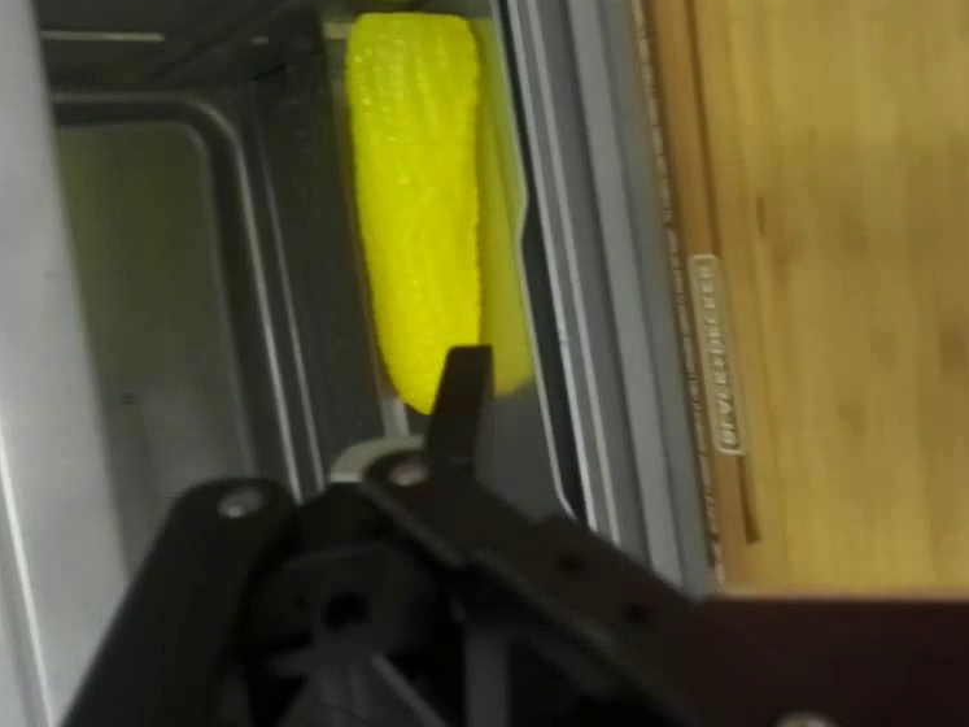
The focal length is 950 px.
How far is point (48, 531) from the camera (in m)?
0.234
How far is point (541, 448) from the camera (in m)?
0.350
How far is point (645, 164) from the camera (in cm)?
33.2
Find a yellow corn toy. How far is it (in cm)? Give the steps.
Location: (415, 73)
Opposite edges: (412, 13), (416, 409)
Size in the image = sqrt((416 - 412)^2 + (409 - 13)^2) = 396 px
Real size: about 15.5 cm
Depth = focal length * real size / size in the image = 950 * 15.5 / 396 = 37.2 cm
